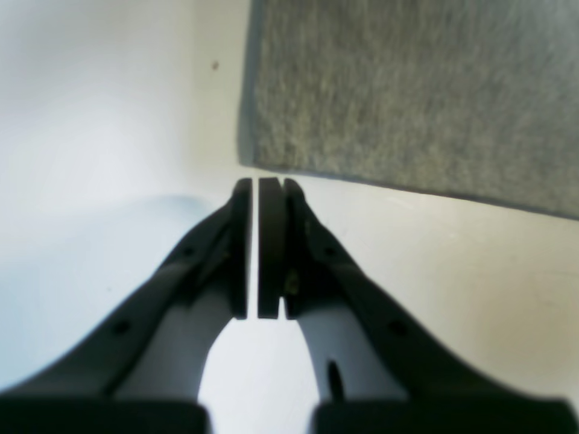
- Which has more distance from the camera: point <58, 123> or point <525, 247>?
- Of point <525, 247> and point <58, 123>, the one with the larger depth is point <525, 247>.
- From the camera's point of view, how much farther is point <576, 154> than point <9, 215>?
- The depth of point <576, 154> exceeds that of point <9, 215> by 5.9 cm.
- How far from the camera would you say point <518, 289> is?
- Point <518, 289> sits 17.7 cm from the camera.
